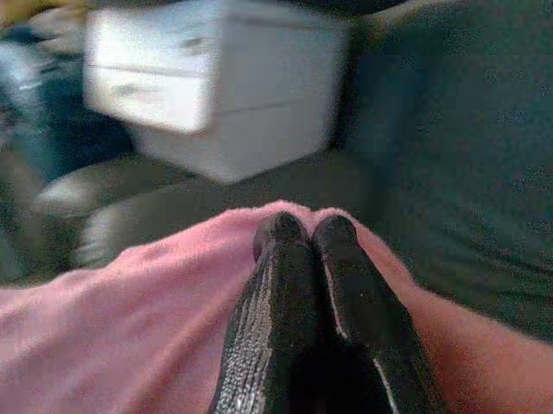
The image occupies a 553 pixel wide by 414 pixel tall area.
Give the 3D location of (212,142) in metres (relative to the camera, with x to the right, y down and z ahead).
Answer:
(-0.109, -0.097, 0.585)

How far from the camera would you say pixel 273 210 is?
0.353ft

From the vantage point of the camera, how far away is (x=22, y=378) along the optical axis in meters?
0.088

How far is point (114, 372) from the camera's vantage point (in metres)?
0.086

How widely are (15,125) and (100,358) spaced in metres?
1.102

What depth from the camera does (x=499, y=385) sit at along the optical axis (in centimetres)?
6.4

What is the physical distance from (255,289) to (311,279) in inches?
0.44

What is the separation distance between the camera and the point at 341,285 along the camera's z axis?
6.5 centimetres

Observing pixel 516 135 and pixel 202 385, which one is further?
pixel 516 135

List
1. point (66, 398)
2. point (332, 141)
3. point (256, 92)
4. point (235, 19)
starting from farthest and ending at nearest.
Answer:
1. point (332, 141)
2. point (256, 92)
3. point (235, 19)
4. point (66, 398)

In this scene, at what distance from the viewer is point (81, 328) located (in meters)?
0.094

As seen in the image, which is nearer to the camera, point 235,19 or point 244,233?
point 244,233

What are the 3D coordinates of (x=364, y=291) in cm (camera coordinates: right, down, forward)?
(1.6, 1.7, 6.5)

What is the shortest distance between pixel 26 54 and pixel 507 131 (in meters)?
1.043

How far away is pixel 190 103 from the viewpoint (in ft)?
1.684

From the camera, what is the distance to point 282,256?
0.072 meters

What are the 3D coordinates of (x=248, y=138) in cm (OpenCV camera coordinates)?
(-5.2, -11.0, 62.2)

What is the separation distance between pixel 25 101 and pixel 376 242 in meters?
0.913

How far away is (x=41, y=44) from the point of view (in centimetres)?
87.3

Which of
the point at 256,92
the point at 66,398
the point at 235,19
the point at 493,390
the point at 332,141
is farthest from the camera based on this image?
the point at 332,141

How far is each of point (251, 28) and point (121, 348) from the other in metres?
0.517

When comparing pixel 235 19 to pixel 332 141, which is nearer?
pixel 235 19

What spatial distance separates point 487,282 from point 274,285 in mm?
634
